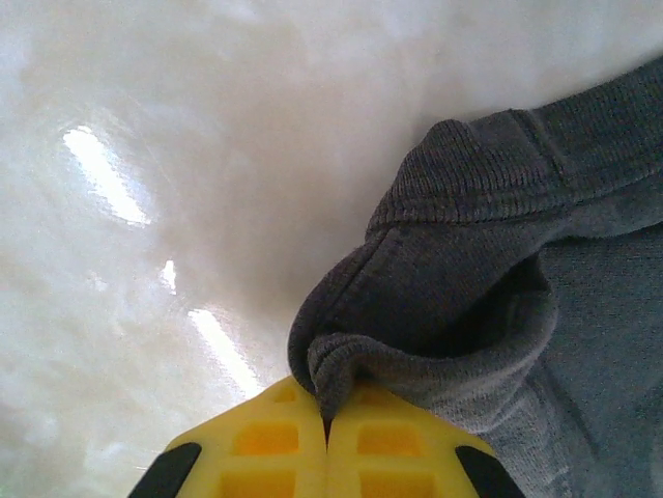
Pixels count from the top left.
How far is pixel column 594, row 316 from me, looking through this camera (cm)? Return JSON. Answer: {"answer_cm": 11.5}
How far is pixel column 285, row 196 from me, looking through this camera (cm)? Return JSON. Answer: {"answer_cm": 9.9}
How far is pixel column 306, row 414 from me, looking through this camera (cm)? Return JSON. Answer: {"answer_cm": 7.4}
